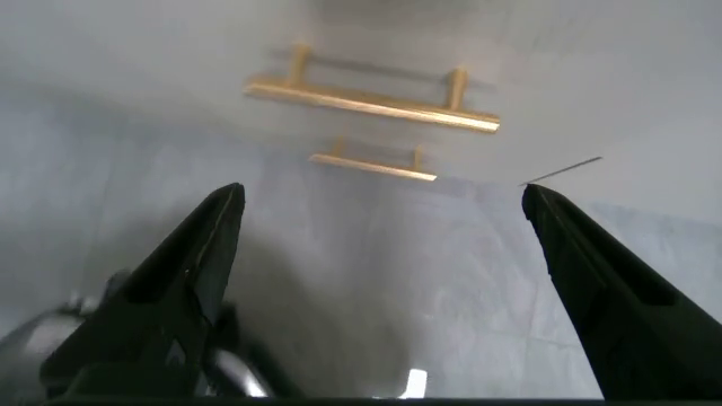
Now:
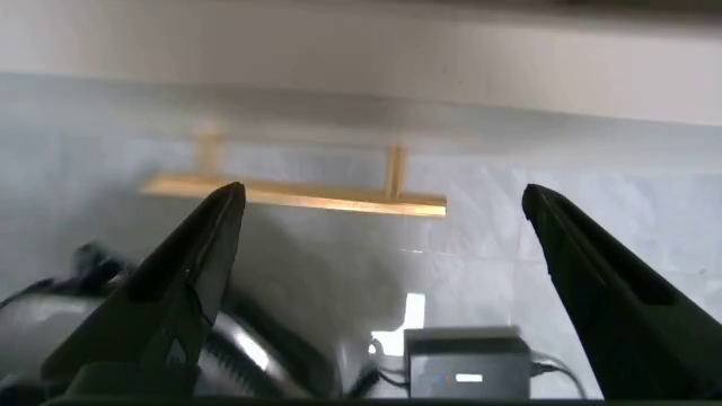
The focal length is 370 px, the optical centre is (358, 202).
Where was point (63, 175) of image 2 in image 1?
[103, 205]
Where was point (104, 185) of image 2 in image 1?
[138, 218]
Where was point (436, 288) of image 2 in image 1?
[444, 357]
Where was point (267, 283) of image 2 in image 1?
[277, 332]
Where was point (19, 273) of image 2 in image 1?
[43, 294]
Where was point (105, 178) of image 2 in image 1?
[140, 212]
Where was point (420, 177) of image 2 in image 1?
[438, 241]
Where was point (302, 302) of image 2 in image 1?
[309, 356]
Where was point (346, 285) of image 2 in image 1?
[355, 344]
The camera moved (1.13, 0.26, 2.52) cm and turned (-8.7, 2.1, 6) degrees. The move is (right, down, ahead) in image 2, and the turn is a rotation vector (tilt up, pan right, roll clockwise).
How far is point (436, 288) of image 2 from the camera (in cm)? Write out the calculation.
Match in image 1: (444, 357)
Lens distortion: small
With the camera's turn undone = (444, 357) rotated by (8.7, -2.1, -6) degrees = (438, 285)
Shift in y = 285 - 288 = -3 px, too small to triangulate
Depth ≈ 60.6 cm
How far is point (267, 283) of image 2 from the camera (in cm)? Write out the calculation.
Match in image 1: (277, 332)
Lens distortion: small
With the camera's turn undone = (277, 332) rotated by (8.7, -2.1, -6) degrees = (277, 281)
Shift in x = 277 - 267 = 10 px
Pixels from centre = 277 - 358 = -81 px
Depth = (focal length · move right - pixels from centre · move ahead) / shift = (370 · 1.13 - (-81) · 2.52) / 10 = (418.1 - (-204.12)) / 10 = 622.22 / 10 = 62.2 cm
